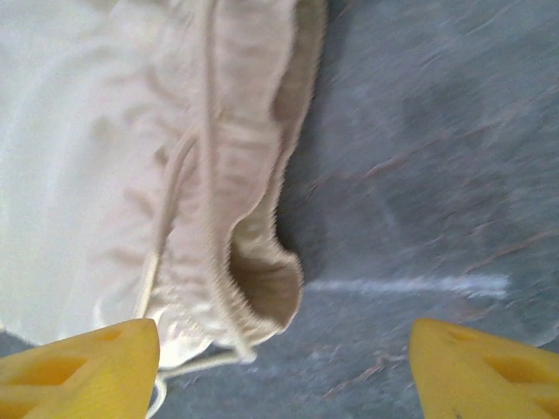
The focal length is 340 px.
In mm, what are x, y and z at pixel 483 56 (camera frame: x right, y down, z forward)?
(71, -53, 120)

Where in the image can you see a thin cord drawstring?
(208, 131)

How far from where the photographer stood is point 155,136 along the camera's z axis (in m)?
0.181

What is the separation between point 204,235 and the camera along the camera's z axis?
12.4 cm

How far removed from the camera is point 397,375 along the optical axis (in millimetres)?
164

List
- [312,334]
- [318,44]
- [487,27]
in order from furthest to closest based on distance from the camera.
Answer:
[312,334] > [318,44] > [487,27]

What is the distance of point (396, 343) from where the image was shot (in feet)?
0.524

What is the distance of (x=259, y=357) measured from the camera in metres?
0.195

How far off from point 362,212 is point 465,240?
0.138ft

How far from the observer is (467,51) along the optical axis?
0.398ft

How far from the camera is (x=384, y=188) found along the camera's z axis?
5.70 inches

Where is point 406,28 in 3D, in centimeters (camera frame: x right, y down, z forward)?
(4.6, -6.7, 12.7)

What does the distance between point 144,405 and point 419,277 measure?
115mm

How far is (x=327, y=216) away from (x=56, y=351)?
11.3 cm

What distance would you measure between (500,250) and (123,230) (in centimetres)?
19.1

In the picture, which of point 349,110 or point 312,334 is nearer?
point 349,110

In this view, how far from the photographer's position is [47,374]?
0.071 meters

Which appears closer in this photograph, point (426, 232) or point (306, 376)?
point (426, 232)
